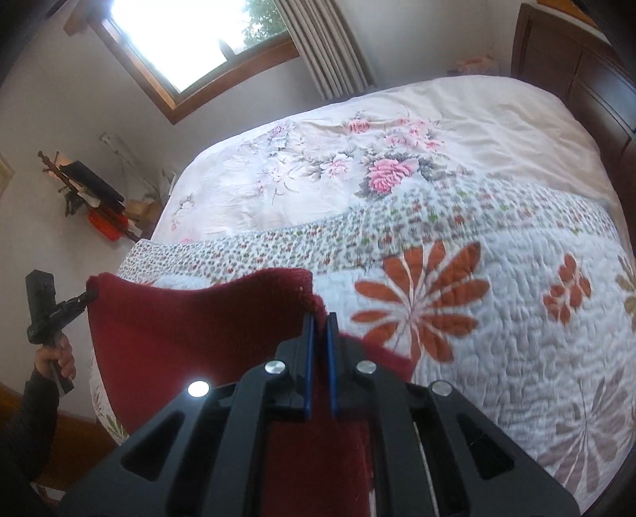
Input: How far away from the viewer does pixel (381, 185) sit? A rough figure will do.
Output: around 0.60 meters
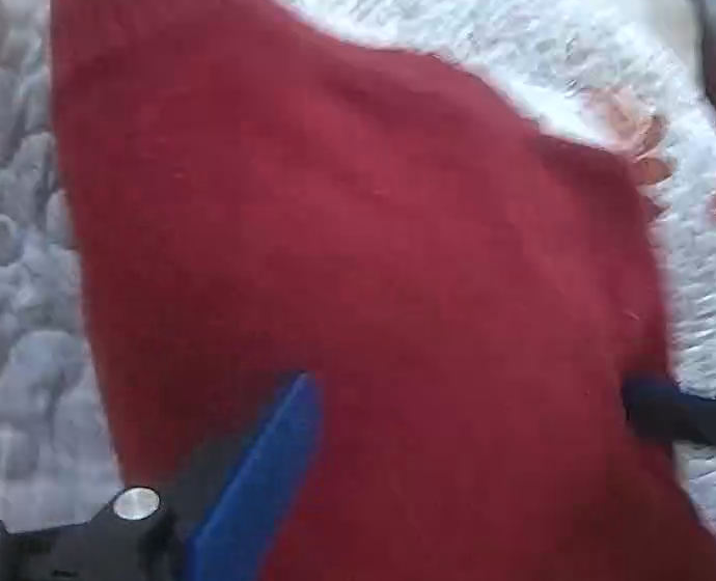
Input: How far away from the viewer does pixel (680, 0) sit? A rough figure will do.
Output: around 1.00 meters
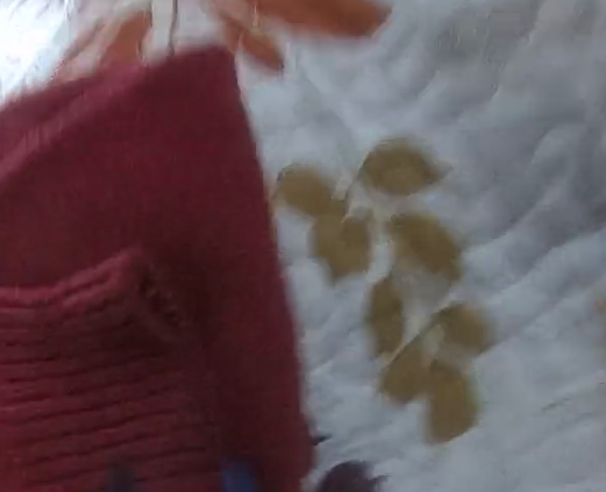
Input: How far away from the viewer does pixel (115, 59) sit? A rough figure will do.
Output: around 0.18 meters
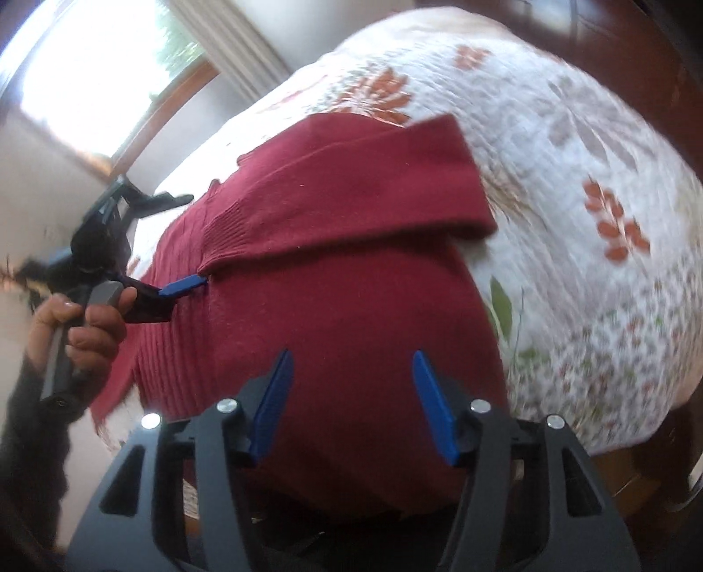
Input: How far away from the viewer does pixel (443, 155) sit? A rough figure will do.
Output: around 0.24 meters
